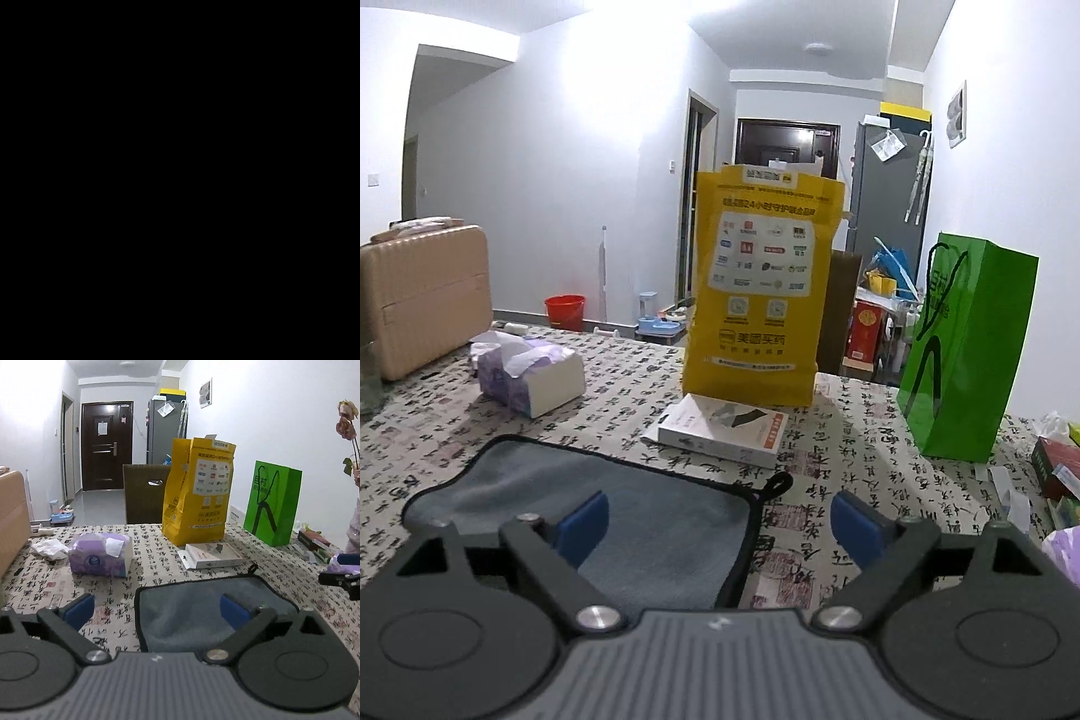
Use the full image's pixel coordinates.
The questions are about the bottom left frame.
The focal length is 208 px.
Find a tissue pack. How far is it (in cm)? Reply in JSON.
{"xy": [101, 554], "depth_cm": 42.6}
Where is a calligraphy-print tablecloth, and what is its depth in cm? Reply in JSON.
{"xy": [159, 553], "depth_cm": 56.3}
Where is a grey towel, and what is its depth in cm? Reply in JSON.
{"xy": [203, 609], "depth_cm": 35.6}
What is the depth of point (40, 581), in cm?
41.5
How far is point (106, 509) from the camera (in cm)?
340.0
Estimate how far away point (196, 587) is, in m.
0.408
